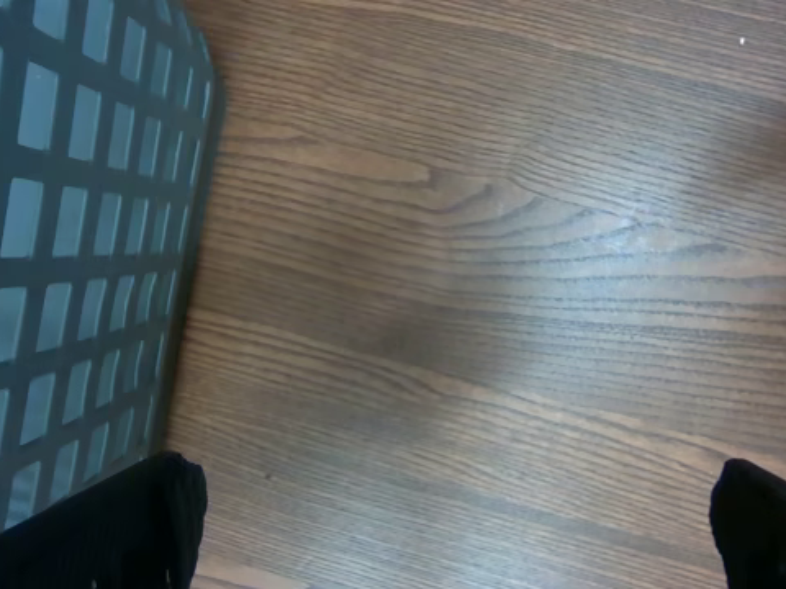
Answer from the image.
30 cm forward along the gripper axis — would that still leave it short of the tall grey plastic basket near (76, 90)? No
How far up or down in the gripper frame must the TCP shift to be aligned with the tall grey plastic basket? 5.5 cm up
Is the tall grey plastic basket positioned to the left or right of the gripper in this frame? Left
